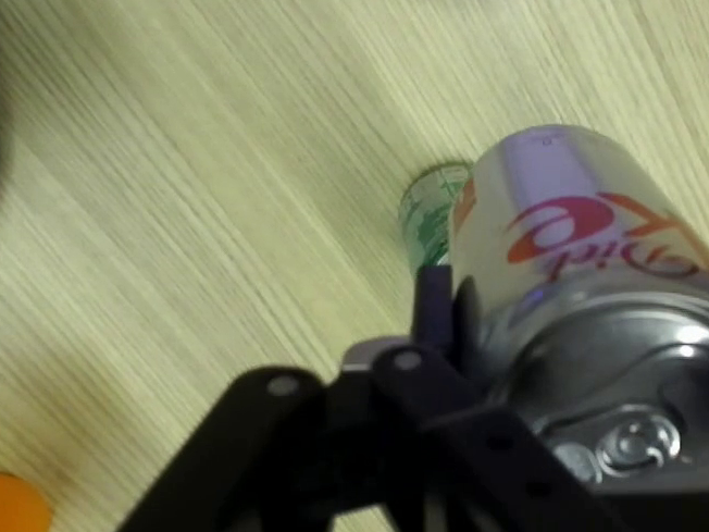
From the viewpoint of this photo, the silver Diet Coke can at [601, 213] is 0.147 meters away.
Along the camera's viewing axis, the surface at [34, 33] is 0.365 meters out.
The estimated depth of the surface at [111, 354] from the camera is 0.431 meters.
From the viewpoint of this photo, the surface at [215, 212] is 0.402 meters away.
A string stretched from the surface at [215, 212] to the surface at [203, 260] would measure 0.026 meters.
